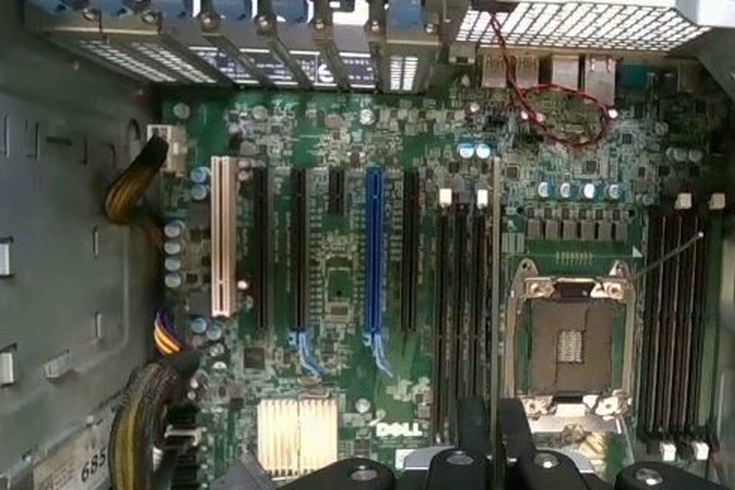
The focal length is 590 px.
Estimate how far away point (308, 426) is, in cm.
34.0
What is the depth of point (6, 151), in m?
0.20
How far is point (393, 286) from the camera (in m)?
0.34
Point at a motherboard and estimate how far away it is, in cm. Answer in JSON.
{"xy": [384, 260], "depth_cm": 33.7}
